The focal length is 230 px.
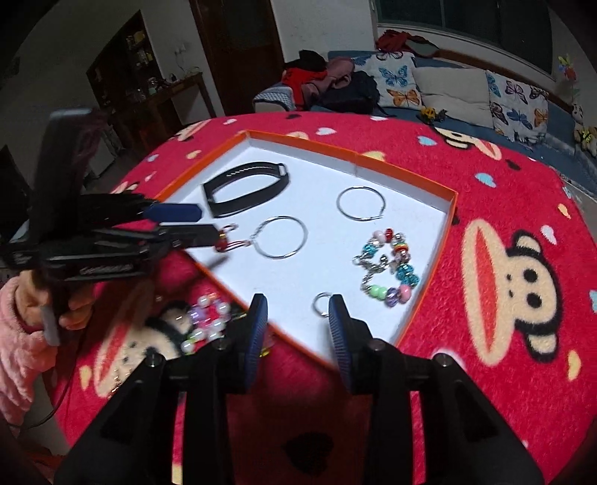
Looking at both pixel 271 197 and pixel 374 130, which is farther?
pixel 374 130

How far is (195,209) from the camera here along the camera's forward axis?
0.667ft

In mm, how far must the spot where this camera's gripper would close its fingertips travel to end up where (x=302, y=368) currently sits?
52

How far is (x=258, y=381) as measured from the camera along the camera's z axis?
5.48 inches

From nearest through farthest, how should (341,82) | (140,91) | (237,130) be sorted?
(237,130) < (341,82) < (140,91)

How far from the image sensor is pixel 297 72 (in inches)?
44.50

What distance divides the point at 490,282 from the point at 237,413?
0.230 m

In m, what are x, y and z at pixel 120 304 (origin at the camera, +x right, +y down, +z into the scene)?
(-0.203, 0.070, 0.193)

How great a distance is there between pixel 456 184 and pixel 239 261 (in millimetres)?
259

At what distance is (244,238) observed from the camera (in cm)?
22.1

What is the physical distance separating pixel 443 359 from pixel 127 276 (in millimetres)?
163

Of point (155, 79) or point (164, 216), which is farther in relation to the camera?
point (155, 79)

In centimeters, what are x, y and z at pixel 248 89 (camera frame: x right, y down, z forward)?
(-56.3, -167.2, 203.3)

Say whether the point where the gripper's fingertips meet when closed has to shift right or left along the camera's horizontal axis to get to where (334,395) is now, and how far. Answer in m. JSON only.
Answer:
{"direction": "right", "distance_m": 0.022}

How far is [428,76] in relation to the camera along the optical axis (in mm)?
1050

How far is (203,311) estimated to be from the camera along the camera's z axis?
0.563 ft

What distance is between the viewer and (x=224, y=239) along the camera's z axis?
21.2 cm

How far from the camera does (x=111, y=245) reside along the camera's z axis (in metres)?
0.104

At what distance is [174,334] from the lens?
166 millimetres

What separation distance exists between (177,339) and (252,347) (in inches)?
4.87

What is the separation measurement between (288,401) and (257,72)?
253.0cm

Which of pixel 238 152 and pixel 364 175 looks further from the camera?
pixel 238 152

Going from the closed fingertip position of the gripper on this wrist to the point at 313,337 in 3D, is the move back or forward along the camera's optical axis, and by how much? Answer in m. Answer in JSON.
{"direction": "forward", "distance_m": 0.025}

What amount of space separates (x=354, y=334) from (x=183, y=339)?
5.88 inches

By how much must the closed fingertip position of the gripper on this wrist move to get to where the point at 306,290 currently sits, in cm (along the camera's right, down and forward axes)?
(0.4, 0.0, 4.9)

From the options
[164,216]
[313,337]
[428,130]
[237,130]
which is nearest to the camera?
[313,337]

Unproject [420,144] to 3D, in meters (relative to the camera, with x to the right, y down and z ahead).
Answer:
(0.180, -0.149, 0.286)
